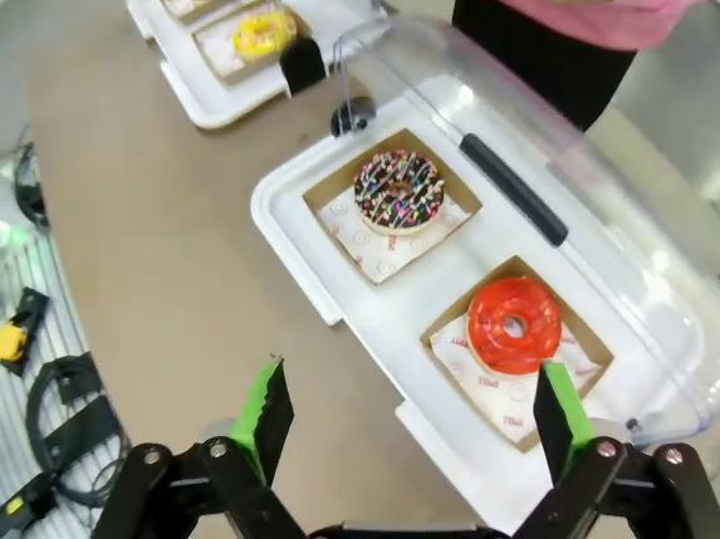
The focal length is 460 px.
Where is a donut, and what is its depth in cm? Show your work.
Pixel: (400, 184)
Edges: (354, 192), (442, 192)
Apparent size = 442 − 354 = 88 px
Actual size ≈ 8.9 cm
Depth = focal length × actual size ÷ apparent size = 460 × 8.9 ÷ 88 = 46.5 cm
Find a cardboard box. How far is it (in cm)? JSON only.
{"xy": [515, 268], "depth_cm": 43.6}
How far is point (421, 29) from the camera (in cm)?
36.1
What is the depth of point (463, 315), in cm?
43.2
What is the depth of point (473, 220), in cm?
48.1
